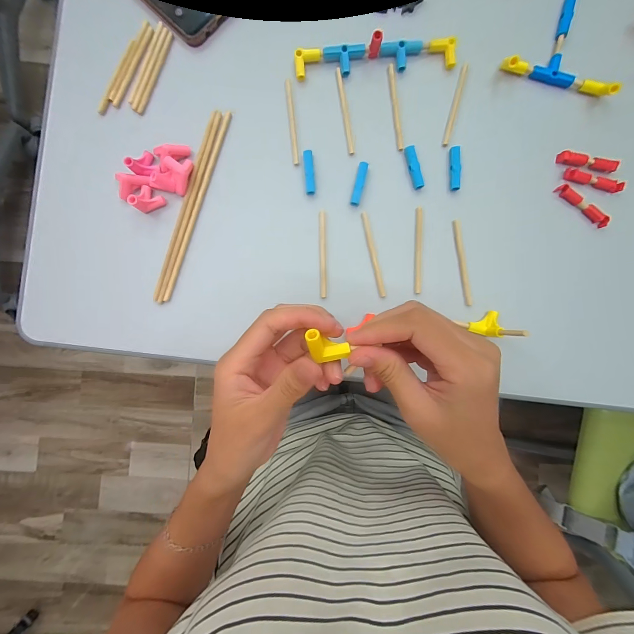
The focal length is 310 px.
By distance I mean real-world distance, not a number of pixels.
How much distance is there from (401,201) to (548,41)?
0.231 m

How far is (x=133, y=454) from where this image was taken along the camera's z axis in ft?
3.212

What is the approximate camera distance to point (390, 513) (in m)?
0.261

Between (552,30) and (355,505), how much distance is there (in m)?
0.512

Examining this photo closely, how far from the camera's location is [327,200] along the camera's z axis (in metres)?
0.313

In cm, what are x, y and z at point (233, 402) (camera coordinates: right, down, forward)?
(-5.4, 5.6, 20.2)

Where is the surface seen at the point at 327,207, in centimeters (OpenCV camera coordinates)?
(1.1, -11.0, 31.3)

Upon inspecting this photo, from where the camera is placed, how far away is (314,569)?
0.658ft

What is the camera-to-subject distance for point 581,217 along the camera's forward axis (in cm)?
32.4

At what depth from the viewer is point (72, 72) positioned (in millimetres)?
321

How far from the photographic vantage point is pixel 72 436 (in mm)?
992

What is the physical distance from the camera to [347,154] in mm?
316

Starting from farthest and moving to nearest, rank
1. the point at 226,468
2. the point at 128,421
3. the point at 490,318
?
the point at 128,421, the point at 490,318, the point at 226,468

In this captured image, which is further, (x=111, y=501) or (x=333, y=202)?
(x=111, y=501)

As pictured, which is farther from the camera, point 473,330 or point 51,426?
point 51,426

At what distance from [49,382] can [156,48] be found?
1094mm

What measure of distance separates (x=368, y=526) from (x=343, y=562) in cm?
4.1

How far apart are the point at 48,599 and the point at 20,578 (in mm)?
116

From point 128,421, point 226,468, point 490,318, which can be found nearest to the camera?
point 226,468

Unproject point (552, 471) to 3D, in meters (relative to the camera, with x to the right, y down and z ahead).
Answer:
(0.716, 0.471, 0.946)

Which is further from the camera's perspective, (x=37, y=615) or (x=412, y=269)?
(x=37, y=615)

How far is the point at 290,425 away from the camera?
451 mm

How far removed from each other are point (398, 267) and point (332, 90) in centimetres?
19.3
